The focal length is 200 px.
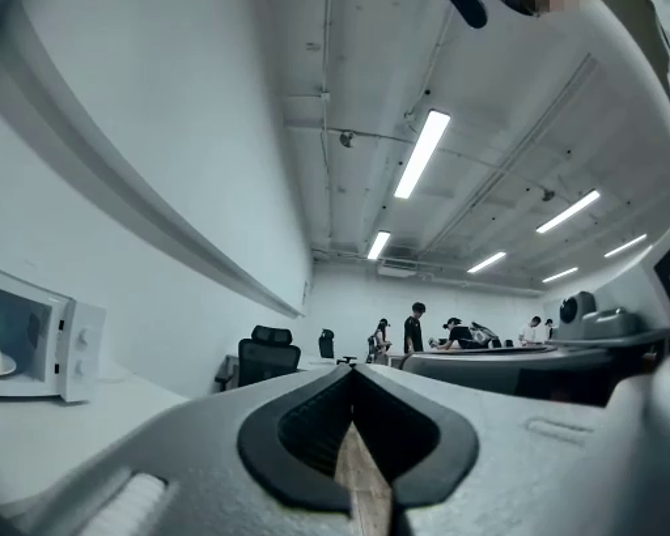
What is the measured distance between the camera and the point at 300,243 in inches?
139.63

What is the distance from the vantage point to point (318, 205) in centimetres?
327.2

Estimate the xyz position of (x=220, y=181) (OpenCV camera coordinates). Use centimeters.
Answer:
(-71.1, -53.2, 108.2)

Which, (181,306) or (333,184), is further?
(333,184)

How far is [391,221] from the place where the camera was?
3717mm

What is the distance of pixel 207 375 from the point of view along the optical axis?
1.310 metres

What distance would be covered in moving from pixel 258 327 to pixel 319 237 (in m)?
2.869

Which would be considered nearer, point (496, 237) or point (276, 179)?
point (276, 179)

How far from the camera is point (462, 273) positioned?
468.3 centimetres

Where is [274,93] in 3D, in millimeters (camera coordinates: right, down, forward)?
(-576, -1554, 1396)

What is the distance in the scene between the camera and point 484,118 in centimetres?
156.4

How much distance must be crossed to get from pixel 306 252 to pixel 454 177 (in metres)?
3.127

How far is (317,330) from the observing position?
4.706 metres

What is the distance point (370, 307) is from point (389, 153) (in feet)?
11.863

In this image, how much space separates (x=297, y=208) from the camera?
299.8 centimetres

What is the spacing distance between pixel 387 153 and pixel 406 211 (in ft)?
4.361

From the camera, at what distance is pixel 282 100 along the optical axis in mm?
1575

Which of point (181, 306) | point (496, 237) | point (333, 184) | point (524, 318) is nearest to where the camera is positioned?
point (181, 306)

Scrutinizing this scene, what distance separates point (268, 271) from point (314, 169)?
1481mm

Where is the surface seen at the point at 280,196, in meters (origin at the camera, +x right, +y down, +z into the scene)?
(-0.640, -0.828, 2.204)

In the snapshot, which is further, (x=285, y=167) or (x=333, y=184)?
(x=333, y=184)

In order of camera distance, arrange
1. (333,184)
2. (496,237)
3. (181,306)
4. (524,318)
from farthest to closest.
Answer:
1. (524,318)
2. (496,237)
3. (333,184)
4. (181,306)

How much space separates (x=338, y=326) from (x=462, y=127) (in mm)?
4562
